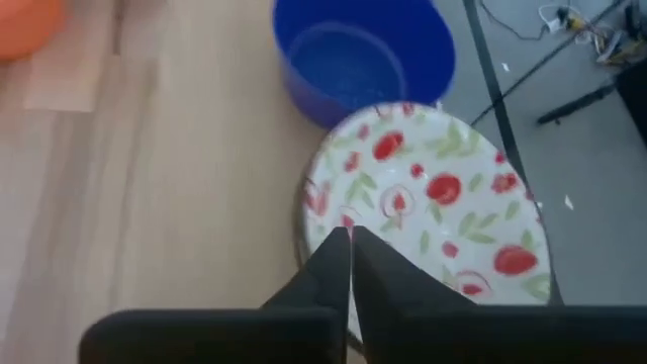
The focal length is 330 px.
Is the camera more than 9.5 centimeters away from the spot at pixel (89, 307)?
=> Yes.
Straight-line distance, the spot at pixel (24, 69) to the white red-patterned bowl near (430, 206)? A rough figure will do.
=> 28 centimeters.
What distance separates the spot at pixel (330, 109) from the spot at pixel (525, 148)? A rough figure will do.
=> 171 centimeters.
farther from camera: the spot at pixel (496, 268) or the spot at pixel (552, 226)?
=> The spot at pixel (552, 226).
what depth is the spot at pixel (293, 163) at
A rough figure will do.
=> 21 centimeters.
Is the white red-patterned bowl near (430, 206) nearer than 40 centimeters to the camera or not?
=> Yes.
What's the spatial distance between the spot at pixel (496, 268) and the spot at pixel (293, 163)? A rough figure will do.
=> 13 centimeters.
